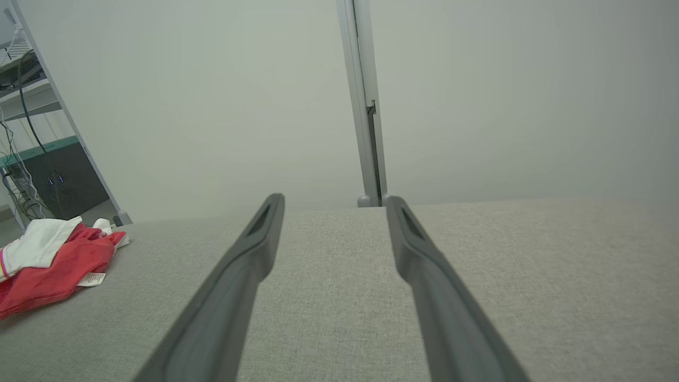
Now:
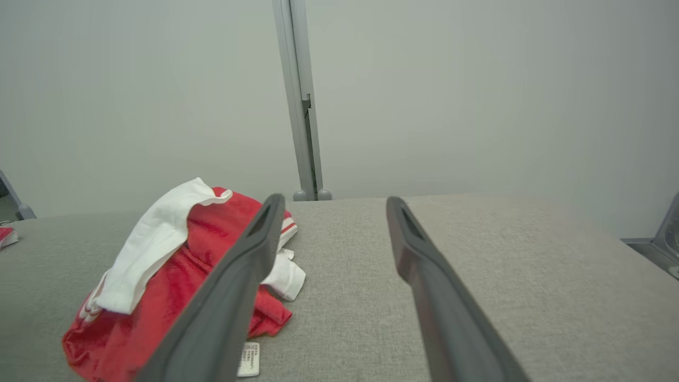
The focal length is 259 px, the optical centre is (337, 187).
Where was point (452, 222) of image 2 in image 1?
[548, 230]
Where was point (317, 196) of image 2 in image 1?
[381, 201]
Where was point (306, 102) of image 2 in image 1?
[371, 108]
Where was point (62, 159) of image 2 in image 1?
[154, 171]
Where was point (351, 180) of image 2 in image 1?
[416, 185]
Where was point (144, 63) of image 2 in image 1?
[223, 83]
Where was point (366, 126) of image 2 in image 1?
[433, 129]
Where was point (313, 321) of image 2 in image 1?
[413, 329]
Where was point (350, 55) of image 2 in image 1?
[416, 58]
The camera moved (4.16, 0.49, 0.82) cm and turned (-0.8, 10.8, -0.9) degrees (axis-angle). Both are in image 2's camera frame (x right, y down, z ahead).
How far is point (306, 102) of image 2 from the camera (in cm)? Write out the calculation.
Match in image 1: (371, 108)
Lens distortion: small
Without the rotation = (371, 108) rotated by (0.8, -10.8, 0.9) degrees = (323, 105)
Disparity in x = 323 − 306 = 17 px
Pixels from centre = 323 − 337 = -14 px
Depth = (focal length × move right − pixels from centre × move ahead) / disparity = (259 × 4.16 − (-14) × 0.82) / 17 = (1077.44 − (-11.48)) / 17 = 1088.92 / 17 = 64.1 cm
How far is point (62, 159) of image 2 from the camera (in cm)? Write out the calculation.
Match in image 1: (154, 171)
Lens distortion: too large to triangulate
Estimated depth ≈ 73.5 cm
